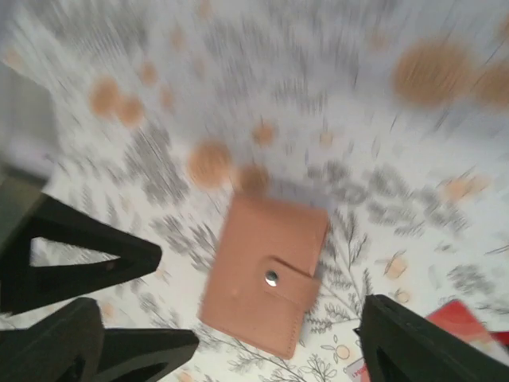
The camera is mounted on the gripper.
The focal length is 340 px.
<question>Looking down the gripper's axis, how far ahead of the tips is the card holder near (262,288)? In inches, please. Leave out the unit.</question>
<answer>4.6</answer>
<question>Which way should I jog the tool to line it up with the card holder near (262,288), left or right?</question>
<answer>right</answer>
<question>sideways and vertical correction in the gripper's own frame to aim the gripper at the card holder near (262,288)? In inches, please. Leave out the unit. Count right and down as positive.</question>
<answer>0.8, 3.6</answer>
